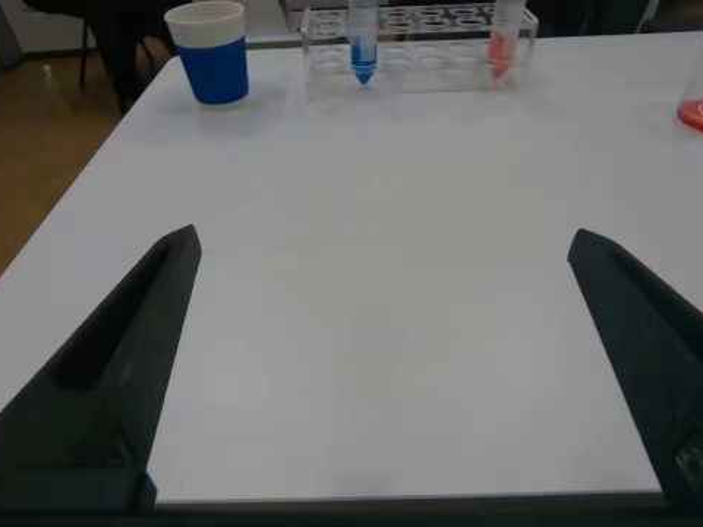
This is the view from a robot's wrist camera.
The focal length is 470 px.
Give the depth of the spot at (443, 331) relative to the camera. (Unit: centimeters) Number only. 27.6
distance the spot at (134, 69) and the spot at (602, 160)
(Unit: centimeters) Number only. 211.2
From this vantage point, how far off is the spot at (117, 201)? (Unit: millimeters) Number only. 388
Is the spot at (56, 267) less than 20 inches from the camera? yes
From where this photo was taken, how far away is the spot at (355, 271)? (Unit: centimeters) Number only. 31.6
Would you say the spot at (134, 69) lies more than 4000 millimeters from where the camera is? no
